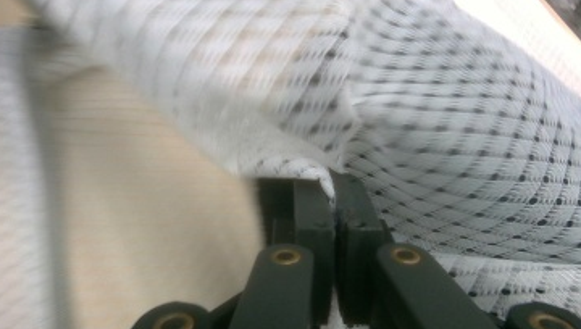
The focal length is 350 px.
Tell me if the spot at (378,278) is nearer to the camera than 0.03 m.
No.
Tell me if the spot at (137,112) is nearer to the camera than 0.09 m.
No.
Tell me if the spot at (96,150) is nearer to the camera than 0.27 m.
Yes.
